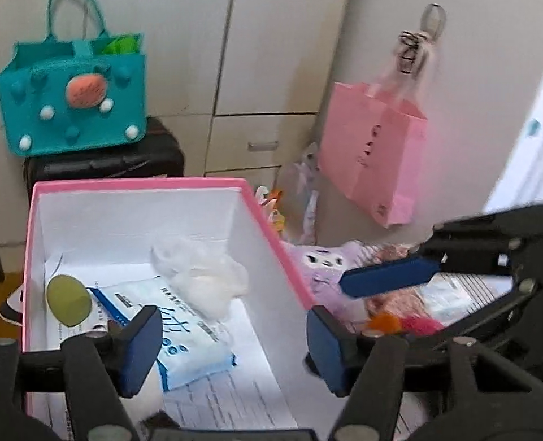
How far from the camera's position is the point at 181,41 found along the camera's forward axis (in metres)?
0.94

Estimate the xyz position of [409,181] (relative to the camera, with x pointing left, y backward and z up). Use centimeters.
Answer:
(-30.8, -90.0, 8.5)

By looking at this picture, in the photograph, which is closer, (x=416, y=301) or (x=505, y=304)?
(x=505, y=304)

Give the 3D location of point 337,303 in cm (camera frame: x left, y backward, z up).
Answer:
(-6.9, -43.0, -8.6)

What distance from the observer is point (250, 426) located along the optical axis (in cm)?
32.0

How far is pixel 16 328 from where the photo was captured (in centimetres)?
99.4

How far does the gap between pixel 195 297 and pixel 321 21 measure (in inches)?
37.52

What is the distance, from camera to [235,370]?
364mm

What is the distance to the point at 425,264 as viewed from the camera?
0.22m

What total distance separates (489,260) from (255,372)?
241 millimetres

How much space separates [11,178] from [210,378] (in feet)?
2.93

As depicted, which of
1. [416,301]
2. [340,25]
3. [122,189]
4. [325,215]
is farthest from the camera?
[325,215]

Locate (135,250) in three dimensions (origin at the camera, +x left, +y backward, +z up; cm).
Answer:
(14.0, -42.0, -3.2)

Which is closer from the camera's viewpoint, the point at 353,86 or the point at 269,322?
the point at 269,322

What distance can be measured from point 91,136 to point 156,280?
0.52m

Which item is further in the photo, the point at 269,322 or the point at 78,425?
the point at 269,322

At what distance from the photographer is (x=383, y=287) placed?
0.771 ft

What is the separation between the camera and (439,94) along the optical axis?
2.770ft

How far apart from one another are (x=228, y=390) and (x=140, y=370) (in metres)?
0.26

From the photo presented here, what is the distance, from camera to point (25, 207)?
1014mm

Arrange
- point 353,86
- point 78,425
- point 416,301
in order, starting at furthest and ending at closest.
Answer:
point 353,86 → point 416,301 → point 78,425

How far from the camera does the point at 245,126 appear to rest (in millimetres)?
1192

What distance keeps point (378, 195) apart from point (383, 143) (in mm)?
119
